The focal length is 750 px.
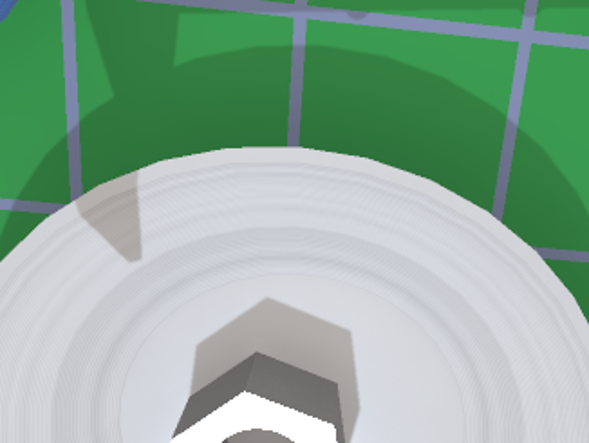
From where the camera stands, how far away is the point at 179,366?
194mm

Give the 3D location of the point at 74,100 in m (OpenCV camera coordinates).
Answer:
(-0.049, -0.027, 0.181)

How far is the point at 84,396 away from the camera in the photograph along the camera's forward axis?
19.5cm

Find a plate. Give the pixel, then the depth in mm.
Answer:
(345,304), 185 mm

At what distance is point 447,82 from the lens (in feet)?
0.563

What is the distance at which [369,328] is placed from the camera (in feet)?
0.613

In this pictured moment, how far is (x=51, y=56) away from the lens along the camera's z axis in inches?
7.04

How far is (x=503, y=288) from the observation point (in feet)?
0.544

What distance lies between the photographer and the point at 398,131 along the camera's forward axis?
0.176 meters

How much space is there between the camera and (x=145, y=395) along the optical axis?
0.649 feet
